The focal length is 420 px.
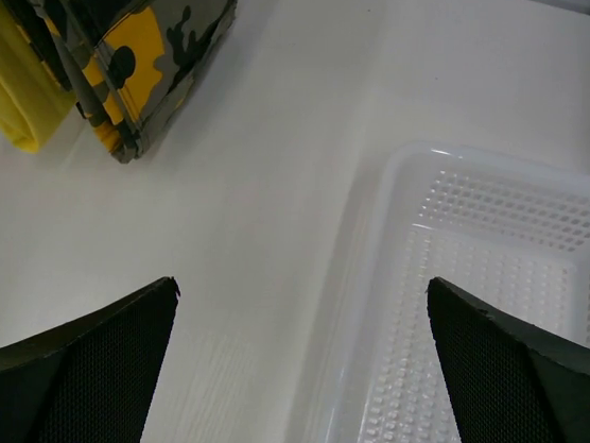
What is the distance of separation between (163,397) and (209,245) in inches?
6.06

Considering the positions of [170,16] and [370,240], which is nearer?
[370,240]

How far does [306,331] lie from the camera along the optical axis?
0.412 m

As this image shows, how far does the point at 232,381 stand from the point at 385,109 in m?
0.347

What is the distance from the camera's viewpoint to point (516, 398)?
0.084 meters

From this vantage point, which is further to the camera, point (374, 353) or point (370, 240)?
point (374, 353)

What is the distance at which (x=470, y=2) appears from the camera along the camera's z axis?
0.551 meters

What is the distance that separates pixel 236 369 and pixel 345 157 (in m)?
0.255

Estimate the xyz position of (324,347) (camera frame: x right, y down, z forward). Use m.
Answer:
(0.029, 0.125, 0.407)

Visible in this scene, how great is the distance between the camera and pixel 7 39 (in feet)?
1.150

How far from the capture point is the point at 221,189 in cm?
46.5

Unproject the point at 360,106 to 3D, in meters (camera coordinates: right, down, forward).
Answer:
(0.078, -0.137, 0.498)

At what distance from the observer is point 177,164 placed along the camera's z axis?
476mm

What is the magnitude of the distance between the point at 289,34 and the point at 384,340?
1.284 ft

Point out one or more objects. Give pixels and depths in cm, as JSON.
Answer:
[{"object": "white plastic basket", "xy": [470, 159], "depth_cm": 35.8}]

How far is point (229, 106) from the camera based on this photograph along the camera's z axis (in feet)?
1.640

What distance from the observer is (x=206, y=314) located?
0.420 m
